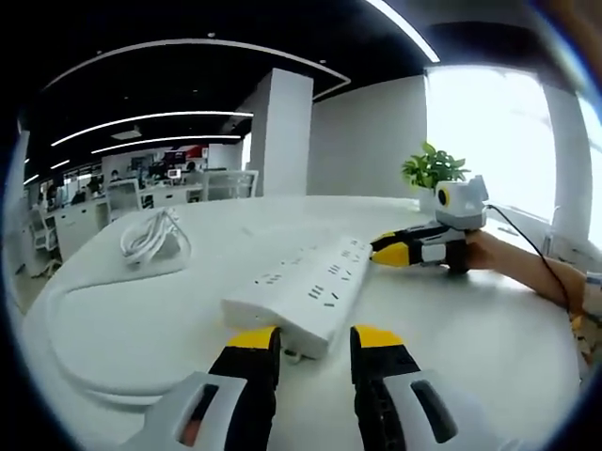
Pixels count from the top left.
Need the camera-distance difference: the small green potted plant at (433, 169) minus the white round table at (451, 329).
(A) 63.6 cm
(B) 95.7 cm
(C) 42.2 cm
(A)

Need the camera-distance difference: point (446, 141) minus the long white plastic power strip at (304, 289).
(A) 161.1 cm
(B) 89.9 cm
(A)

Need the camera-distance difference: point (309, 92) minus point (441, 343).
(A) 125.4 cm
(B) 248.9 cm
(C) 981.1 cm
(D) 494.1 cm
(B)

